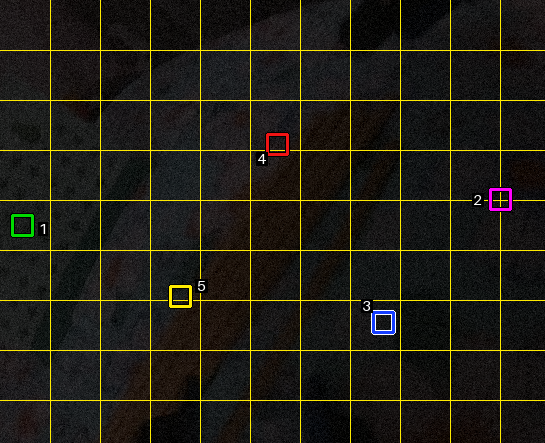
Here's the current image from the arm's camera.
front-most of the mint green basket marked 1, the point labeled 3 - the point labeled 3
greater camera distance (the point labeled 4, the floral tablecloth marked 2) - the point labeled 4
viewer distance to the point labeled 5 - 18.0 cm
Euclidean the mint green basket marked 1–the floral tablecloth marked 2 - 27.6 cm
